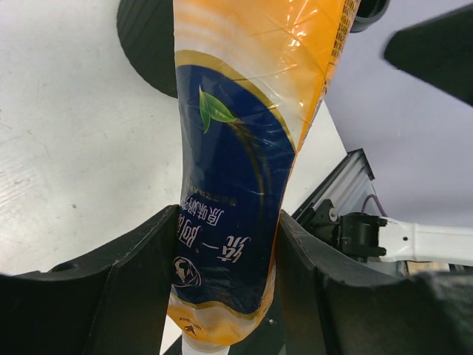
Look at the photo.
Need depth of the bottle seen at (256, 59) from the camera. Reply in plain English.
Roughly 9.4 cm.

How wide is the dark blue label where the fingers would close on it? Reply in plain English.
I'd put it at 4.2 cm.

Estimate depth: the dark blue label. Reply in plain English.
Around 10.5 cm.

